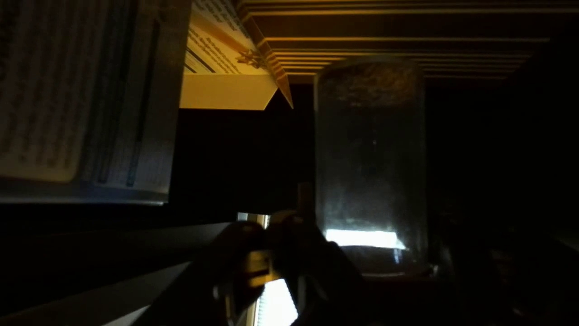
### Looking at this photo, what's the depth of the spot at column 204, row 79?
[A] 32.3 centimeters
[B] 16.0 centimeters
[A]

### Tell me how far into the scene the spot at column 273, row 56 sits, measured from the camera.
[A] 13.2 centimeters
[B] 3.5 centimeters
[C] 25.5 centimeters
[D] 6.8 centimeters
[C]

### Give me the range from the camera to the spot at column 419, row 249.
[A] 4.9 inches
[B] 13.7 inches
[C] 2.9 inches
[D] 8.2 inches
[A]

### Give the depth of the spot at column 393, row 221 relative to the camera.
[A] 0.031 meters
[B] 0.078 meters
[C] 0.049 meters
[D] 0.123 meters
[D]

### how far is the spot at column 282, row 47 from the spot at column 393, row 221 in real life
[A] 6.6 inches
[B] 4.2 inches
[A]

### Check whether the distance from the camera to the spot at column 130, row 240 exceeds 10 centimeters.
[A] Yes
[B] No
[A]

